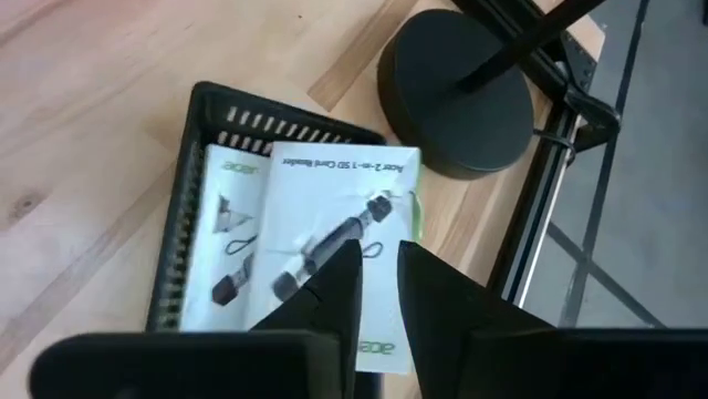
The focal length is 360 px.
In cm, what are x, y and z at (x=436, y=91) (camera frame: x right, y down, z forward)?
(6.7, -8.4, 28.8)

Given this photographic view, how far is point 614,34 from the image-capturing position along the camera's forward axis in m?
2.30

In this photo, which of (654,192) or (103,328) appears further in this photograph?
(654,192)

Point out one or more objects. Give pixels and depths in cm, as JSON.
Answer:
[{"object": "black bin", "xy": [195, 166], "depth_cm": 18.8}]

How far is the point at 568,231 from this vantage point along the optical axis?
164.6cm

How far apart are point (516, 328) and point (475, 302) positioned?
1.1cm

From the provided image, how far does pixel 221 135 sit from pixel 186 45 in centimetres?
8.2

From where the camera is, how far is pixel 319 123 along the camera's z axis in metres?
0.21

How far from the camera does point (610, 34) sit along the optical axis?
2.28 meters

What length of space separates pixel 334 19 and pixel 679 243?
257.3 centimetres

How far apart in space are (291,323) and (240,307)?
159mm

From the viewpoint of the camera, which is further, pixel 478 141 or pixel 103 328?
pixel 478 141

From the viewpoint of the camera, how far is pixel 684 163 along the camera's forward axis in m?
2.27

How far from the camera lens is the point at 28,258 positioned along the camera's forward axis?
179 mm

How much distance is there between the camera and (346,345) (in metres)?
0.06

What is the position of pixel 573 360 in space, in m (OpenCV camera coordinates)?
(0.023, 0.017, 0.037)

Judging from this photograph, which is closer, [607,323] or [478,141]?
[478,141]

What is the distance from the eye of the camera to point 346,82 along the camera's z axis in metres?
0.29
